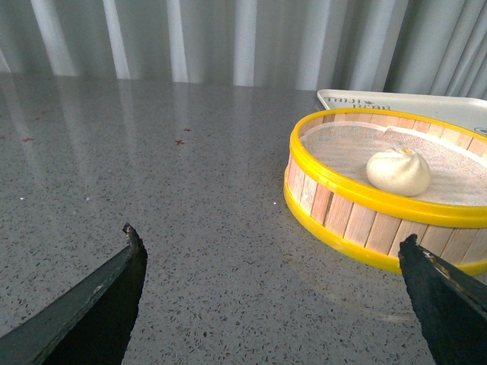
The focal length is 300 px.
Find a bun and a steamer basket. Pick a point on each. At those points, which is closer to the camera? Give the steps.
Bun: at (398, 171), depth ≈ 27.9 cm
Steamer basket: at (358, 220), depth ≈ 23.8 cm
Depths: 23.8 < 27.9
Closer: steamer basket
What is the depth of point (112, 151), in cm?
39.9
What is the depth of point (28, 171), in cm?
34.6
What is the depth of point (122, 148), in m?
0.407
